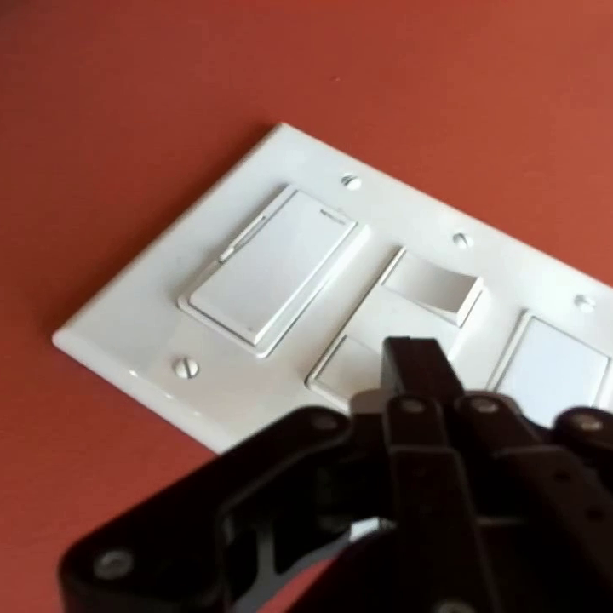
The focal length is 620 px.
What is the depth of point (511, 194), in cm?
23.8
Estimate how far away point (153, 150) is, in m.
0.23
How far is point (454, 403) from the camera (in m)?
0.13
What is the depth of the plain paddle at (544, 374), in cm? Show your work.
Real size ≈ 2.9 cm
Edges: (508, 355), (595, 401)
Size in the image = √((595 − 508)² + (401 − 355)²) = 98 px
Depth = focal length × real size ÷ size in the image = 620 × 2.9 ÷ 98 = 18.3 cm
